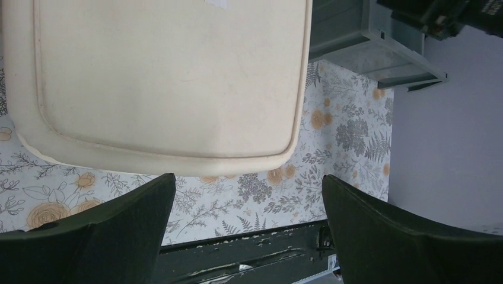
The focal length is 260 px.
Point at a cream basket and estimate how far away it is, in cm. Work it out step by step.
Position in the image: (166, 77)
Edges: (6, 88), (303, 88)
Apparent size = 303 - 6 = 297 px
True size ~ 23.3 cm
Distance = focal length * true size / apparent size = 260 * 23.3 / 297 = 20.4 cm
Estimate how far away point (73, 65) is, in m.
0.153
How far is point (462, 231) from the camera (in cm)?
7.0
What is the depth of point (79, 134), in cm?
15.5
